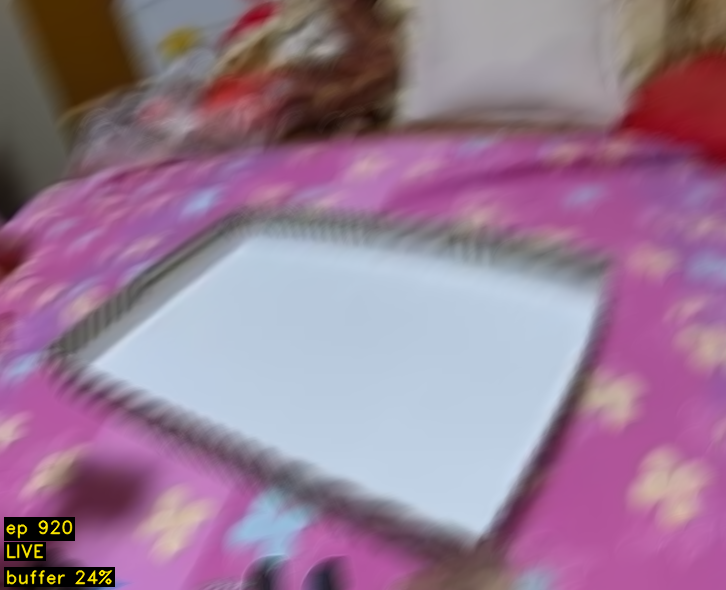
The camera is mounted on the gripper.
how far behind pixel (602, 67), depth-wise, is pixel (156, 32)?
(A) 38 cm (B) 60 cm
A
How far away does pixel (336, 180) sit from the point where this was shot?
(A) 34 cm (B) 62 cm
B
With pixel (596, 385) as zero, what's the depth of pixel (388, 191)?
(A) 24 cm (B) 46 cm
A
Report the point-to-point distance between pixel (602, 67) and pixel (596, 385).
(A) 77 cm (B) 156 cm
A
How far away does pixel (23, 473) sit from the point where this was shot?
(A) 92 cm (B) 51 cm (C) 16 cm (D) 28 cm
D
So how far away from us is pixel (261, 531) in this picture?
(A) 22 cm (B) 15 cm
A
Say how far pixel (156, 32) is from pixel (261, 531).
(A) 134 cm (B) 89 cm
A
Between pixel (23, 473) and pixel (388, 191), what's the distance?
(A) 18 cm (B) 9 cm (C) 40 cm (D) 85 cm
C
